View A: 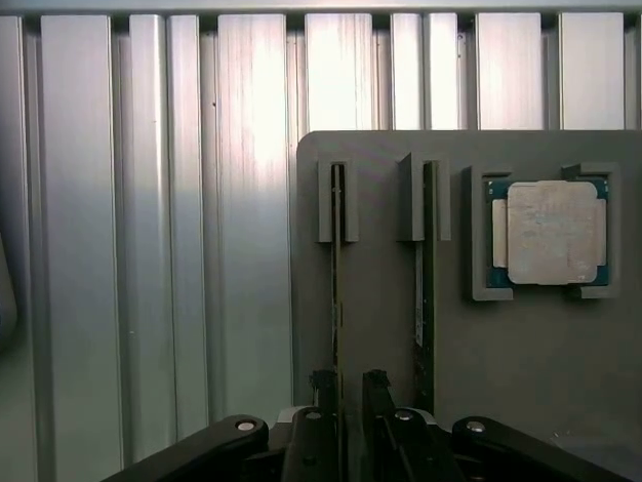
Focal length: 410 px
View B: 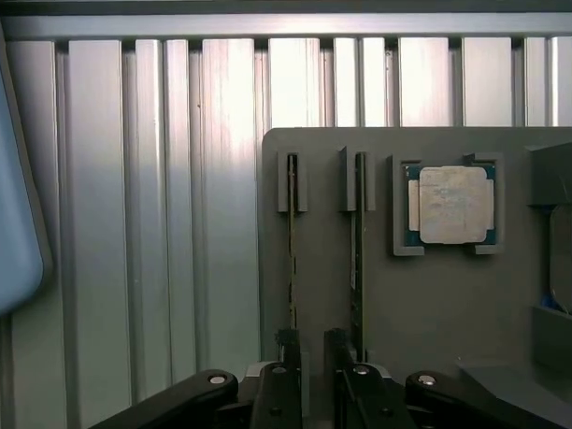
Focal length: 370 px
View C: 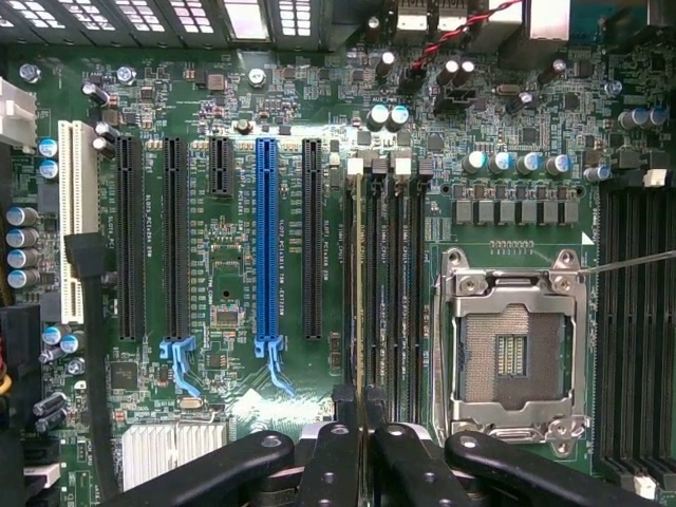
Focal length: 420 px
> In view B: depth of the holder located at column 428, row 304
218 mm
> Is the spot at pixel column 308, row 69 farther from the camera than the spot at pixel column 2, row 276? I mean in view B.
yes
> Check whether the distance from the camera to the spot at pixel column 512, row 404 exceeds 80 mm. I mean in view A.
yes
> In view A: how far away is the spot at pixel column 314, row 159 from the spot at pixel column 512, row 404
142 mm
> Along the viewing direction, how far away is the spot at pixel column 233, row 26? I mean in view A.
187 mm
